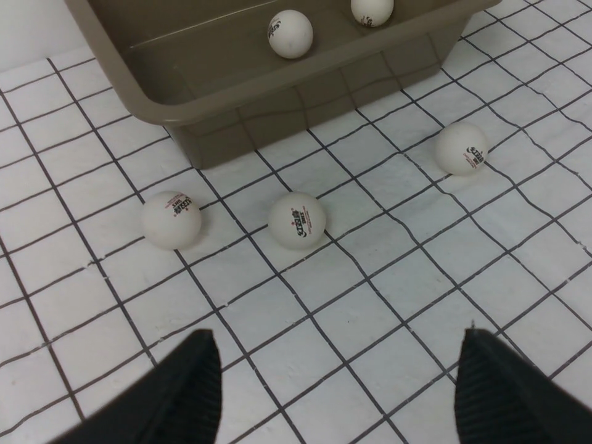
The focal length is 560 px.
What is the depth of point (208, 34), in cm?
52.8
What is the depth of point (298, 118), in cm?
43.4
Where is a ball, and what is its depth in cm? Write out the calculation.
Position in the image: (170, 211)
Opposite edges: (141, 220), (201, 220)
Apparent span = 201 - 141 = 60 px
Real span ≈ 3.9 cm
Depth = focal length * real span / apparent span = 560 * 3.9 / 60 = 36.4 cm
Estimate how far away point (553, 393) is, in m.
0.090
